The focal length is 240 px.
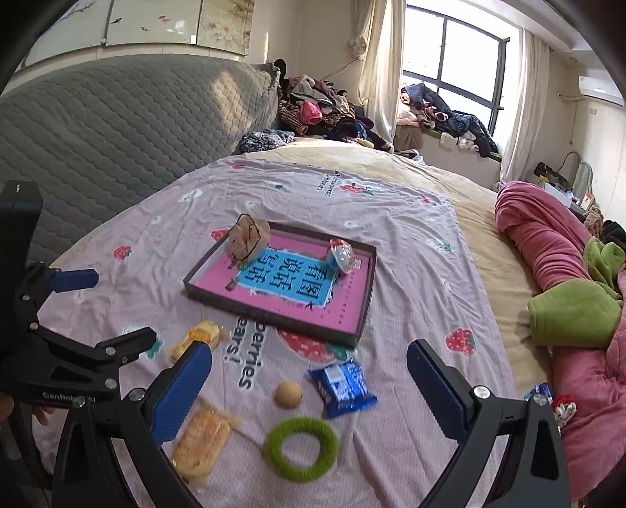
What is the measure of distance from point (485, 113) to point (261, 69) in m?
2.960

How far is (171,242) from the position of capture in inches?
19.04

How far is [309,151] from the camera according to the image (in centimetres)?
121.0

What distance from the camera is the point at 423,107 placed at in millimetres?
2028

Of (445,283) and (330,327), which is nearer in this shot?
(330,327)

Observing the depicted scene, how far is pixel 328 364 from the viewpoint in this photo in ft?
1.035

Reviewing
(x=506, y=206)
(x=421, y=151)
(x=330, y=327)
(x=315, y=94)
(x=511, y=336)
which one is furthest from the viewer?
(x=421, y=151)

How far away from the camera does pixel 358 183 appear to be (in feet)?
2.702

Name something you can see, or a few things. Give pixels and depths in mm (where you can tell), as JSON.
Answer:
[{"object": "window", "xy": [459, 60]}, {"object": "tan scrunchie", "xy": [249, 237], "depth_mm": 465}, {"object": "blue packet", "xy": [343, 387], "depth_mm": 263}, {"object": "red-white wrapped sweet", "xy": [341, 254], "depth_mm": 429}, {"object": "shallow box", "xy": [366, 297], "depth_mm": 401}, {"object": "green ring", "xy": [301, 448]}]

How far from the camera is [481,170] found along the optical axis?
2.099 m

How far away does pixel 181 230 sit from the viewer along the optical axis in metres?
0.523

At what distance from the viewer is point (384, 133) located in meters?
2.005

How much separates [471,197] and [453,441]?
1174 millimetres

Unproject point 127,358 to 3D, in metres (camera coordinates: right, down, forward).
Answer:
(-0.119, 0.055, 0.115)

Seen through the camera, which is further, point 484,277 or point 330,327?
point 484,277

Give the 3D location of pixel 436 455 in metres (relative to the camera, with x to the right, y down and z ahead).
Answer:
(0.154, 0.222, 0.199)

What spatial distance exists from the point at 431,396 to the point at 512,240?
909mm

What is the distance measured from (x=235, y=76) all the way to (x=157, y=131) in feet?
2.263
